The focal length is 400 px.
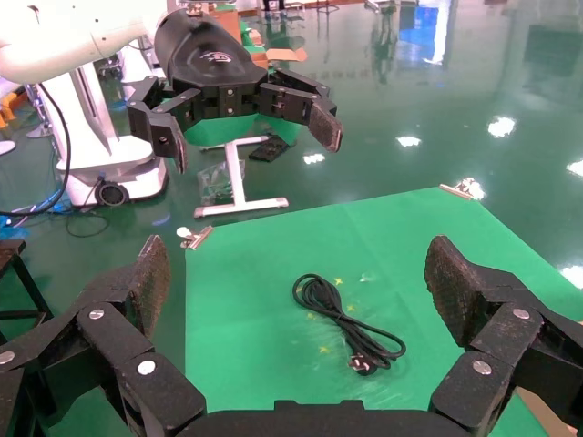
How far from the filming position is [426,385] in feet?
1.604

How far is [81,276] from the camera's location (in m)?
1.577

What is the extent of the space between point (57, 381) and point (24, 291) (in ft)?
5.694

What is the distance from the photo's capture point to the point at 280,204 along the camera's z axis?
1848 mm

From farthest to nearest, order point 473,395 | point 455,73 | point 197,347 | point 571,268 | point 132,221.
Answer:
1. point 455,73
2. point 132,221
3. point 571,268
4. point 197,347
5. point 473,395

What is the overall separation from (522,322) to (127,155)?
2112mm

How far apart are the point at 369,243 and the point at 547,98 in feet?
7.922

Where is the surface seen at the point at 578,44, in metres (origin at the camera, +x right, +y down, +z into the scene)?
(2.202, -1.341, 3.170)

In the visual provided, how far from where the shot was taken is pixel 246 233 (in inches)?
30.05

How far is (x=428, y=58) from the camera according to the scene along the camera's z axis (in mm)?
3183

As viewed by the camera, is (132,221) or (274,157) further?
(274,157)

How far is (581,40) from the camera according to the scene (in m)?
3.209

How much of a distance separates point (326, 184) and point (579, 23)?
318.9 cm

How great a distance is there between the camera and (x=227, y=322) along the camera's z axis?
57.6cm

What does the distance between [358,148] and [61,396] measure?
2149 mm

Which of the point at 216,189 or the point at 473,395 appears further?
the point at 216,189

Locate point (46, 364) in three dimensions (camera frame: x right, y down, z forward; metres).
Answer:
(-0.056, 0.034, 0.087)

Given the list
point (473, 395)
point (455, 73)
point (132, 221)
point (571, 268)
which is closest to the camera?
point (473, 395)

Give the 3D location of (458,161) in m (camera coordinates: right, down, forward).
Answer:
(0.825, -0.282, 2.016)

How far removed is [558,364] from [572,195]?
6.642ft

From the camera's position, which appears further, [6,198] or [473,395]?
[6,198]

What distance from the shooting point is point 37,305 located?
1.247 m

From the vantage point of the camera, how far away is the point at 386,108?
2.565 meters
